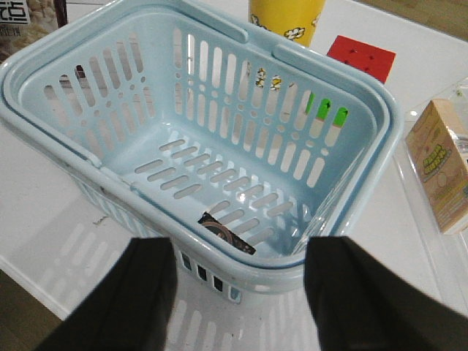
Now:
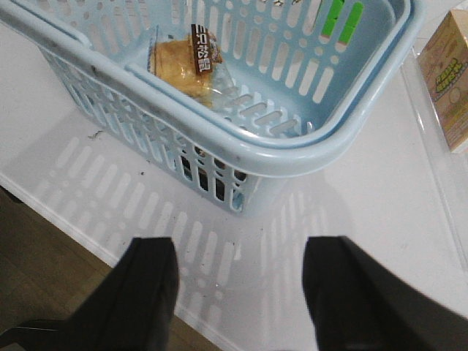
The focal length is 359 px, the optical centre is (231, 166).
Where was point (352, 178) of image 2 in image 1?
hidden
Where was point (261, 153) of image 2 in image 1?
[254, 274]
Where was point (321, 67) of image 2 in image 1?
[313, 157]
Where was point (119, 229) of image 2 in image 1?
hidden
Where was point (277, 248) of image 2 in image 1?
[276, 339]
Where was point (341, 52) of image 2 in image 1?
[330, 146]
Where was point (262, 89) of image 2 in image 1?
[259, 171]
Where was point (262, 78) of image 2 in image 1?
[258, 162]
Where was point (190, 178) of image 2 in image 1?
[189, 269]
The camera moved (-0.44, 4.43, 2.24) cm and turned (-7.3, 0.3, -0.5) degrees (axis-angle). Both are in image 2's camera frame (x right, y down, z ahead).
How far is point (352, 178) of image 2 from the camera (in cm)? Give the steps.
In image 1: hidden, so can't triangulate
Depth ~ 41.7 cm
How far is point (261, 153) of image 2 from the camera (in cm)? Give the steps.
In image 1: (254, 274)
Lens distortion: small
With the camera's turn undone = (254, 274) rotated by (7.3, -0.3, 0.5) degrees = (251, 226)
Shift in y = 226 - 153 = 73 px
Pixels from centre = 226 - 166 = 60 px
Depth = (focal length * move down - pixels from centre * move ahead) / shift = (359 * 4.43 - 60 * 2.24) / 73 = (1590.37 - 134.4) / 73 = 1455.97 / 73 = 19.9 cm
